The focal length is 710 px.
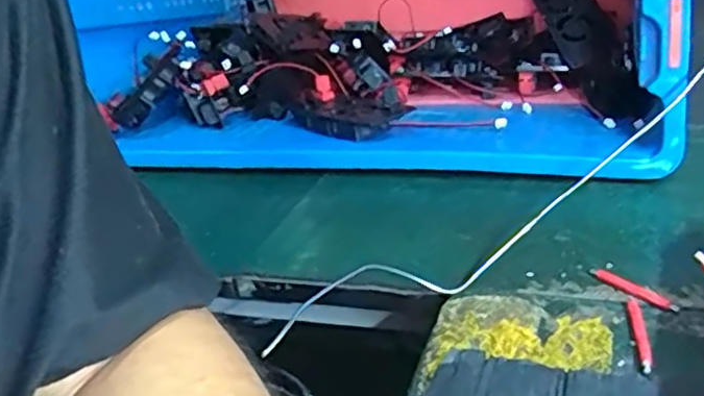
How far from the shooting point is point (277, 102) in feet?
2.39

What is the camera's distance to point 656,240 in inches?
17.62

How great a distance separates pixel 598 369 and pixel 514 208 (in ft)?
0.62

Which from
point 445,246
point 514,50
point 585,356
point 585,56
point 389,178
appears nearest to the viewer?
point 585,356

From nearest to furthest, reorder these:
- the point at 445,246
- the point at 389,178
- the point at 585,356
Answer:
1. the point at 585,356
2. the point at 445,246
3. the point at 389,178

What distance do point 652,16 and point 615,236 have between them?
15.9 cm

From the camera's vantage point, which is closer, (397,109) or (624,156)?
(624,156)

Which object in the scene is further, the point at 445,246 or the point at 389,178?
the point at 389,178

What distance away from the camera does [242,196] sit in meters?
0.63

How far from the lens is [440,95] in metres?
0.74

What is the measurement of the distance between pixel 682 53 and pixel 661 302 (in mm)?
192

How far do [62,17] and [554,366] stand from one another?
0.886 feet

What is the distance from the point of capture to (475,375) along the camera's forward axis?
1.149 feet

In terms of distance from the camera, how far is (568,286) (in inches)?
16.28

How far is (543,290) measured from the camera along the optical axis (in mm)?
413

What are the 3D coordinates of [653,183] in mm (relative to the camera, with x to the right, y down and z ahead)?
(228, -10, 514)

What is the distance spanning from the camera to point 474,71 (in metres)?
0.72

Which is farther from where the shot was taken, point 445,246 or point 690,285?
point 445,246

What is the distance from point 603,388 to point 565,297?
0.08 metres

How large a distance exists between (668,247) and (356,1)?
540 millimetres

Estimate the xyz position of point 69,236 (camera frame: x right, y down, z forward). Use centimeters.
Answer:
(-9.7, 1.2, 25.8)

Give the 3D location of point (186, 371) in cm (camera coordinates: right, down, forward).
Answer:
(-6.0, 6.3, 27.3)

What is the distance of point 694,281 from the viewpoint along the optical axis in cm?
39.8
